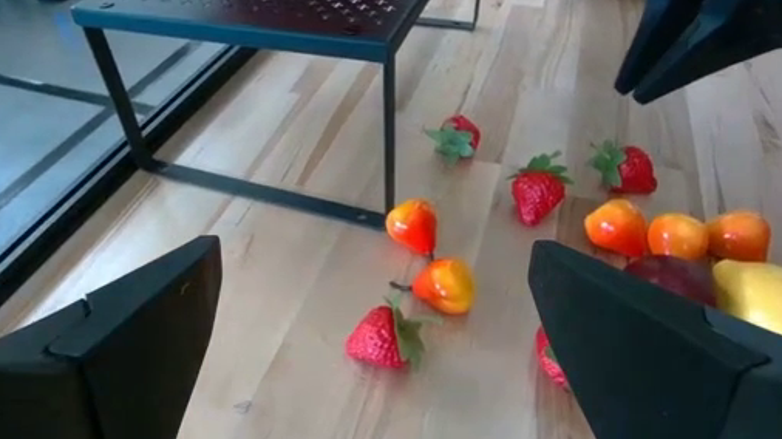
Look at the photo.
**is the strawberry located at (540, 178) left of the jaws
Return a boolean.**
False

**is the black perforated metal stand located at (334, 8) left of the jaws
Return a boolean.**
True

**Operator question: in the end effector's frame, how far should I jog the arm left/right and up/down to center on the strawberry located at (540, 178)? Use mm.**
Right: 123 millimetres / down: 53 millimetres.

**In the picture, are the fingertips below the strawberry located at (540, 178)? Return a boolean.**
True.

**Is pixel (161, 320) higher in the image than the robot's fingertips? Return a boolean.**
False.

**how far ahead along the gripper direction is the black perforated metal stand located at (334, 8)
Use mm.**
208 millimetres.

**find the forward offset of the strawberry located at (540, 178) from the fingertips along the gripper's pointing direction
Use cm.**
21.1 centimetres.

